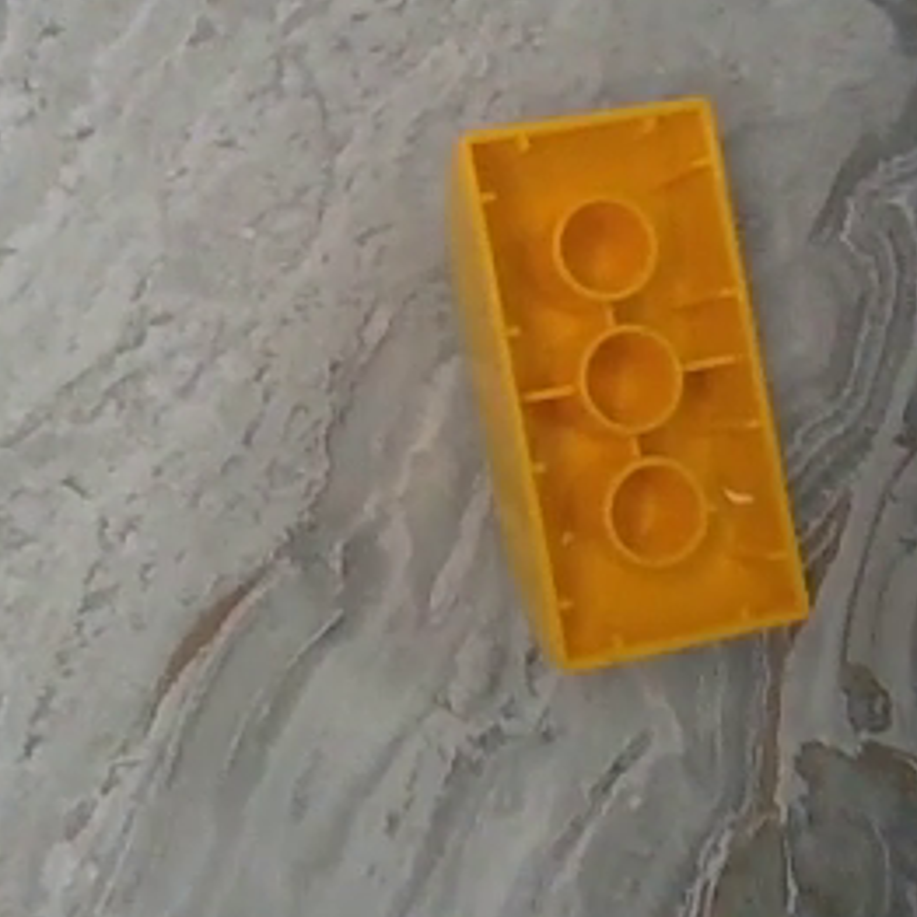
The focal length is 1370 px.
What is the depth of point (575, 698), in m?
0.181
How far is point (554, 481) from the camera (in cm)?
16.3
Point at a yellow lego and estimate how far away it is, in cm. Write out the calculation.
Position in the image: (593, 225)
Edge pixels: (568, 121), (672, 650)
Size in the image = √((672 − 568)² + (650 − 121)²) = 539 px
Real size ≈ 6.4 cm
Distance from the camera = focal length × real size ÷ size in the image = 1370 × 6.4 ÷ 539 = 16.3 cm
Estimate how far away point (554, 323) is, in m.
0.164
